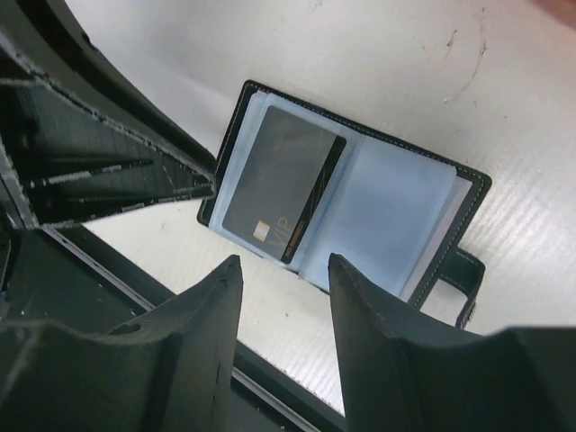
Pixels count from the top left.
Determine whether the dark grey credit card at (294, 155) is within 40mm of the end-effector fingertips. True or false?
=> False
